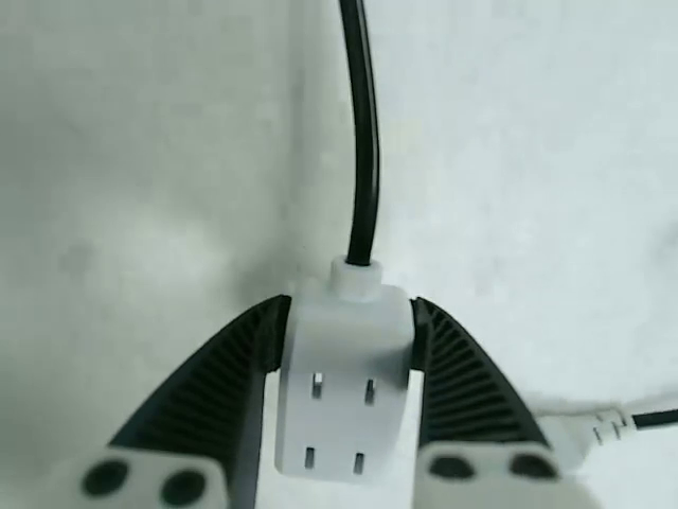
How far away from the viewer does the surface at (157, 451) sit?
Answer: approx. 82 mm
Quick one: depth of the surface at (369, 295)?
Answer: approx. 123 mm
Is it the surface at (321, 263) or the surface at (622, 21) that's farther from the camera?
Answer: the surface at (321, 263)
which is nearer, the surface at (553, 220) or the surface at (389, 40)
Answer: the surface at (389, 40)
In this picture, how far from the camera is the surface at (168, 123)?
Answer: approx. 146 mm
Between the surface at (553, 220) and the surface at (157, 451), how far is it?
Answer: approx. 128 mm
